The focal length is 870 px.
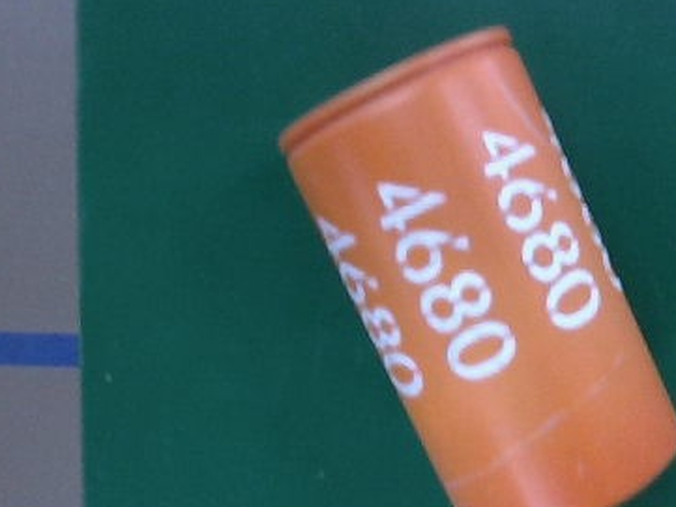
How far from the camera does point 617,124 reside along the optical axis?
174 millimetres

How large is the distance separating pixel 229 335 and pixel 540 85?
0.271ft

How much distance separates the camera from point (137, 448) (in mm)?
191

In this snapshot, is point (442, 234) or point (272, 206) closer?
point (442, 234)

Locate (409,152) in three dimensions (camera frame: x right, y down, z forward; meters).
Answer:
(0.012, -0.017, 0.146)

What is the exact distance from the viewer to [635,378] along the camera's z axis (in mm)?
153

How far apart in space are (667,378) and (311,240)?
8.1 centimetres

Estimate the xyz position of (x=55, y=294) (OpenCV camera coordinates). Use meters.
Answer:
(-0.082, 0.012, 0.264)

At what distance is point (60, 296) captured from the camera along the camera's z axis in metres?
0.264

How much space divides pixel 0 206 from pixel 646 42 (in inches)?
7.26

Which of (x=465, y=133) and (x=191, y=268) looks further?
(x=191, y=268)

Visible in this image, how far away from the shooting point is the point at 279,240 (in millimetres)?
184

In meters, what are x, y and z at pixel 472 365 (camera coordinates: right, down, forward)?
(0.023, 0.019, 0.149)

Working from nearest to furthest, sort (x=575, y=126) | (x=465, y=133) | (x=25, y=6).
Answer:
1. (x=465, y=133)
2. (x=575, y=126)
3. (x=25, y=6)

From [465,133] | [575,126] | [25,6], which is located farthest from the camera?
[25,6]

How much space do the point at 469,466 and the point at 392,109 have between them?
2.55 inches

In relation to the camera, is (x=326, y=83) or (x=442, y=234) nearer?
(x=442, y=234)

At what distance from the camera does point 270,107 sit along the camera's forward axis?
0.181 metres

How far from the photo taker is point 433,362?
0.152m

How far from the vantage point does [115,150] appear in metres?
0.184

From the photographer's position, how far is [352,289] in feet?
0.528

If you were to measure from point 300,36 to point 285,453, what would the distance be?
0.087 metres
